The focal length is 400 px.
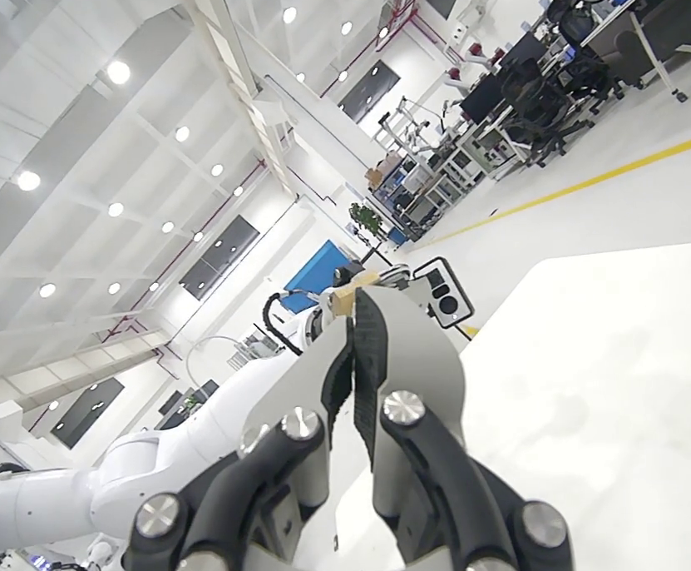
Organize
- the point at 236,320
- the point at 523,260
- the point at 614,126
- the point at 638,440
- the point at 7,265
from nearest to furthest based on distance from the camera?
the point at 638,440 < the point at 523,260 < the point at 614,126 < the point at 7,265 < the point at 236,320

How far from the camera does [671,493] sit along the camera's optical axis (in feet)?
0.87

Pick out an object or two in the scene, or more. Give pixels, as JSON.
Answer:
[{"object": "brass lock", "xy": [344, 302]}]

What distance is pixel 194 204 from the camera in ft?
21.17

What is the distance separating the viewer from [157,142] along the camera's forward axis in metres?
4.98

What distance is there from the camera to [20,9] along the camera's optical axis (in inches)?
110.25

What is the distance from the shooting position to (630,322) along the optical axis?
1.417ft

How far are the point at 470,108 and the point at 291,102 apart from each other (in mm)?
2433

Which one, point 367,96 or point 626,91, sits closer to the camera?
point 626,91

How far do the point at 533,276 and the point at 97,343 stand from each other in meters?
7.18

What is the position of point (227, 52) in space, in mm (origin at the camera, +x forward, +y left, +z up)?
(4592, 1332, 2676)

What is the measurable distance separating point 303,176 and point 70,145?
12.770ft

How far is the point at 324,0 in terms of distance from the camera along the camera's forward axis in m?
5.81

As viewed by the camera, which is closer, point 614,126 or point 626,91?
point 614,126

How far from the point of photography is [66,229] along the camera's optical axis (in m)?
4.58

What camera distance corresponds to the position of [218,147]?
635.7 centimetres

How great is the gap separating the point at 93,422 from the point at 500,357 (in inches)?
276.18

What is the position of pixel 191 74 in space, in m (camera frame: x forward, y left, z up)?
(4.955, 1.890, 2.640)
